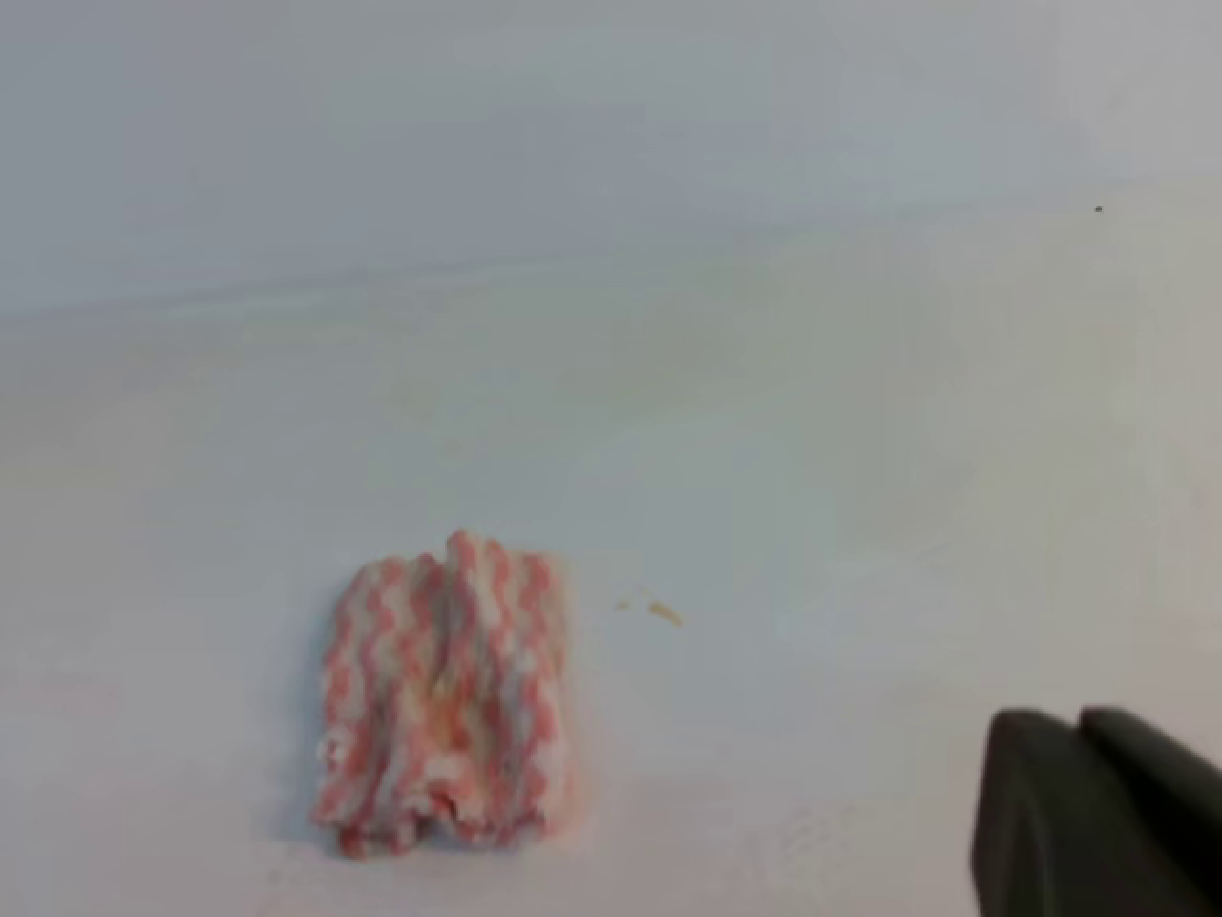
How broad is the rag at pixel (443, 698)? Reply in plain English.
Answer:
I'd put it at 7.3 cm.
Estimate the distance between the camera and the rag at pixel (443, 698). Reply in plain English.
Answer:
Estimated at 33.7 cm.
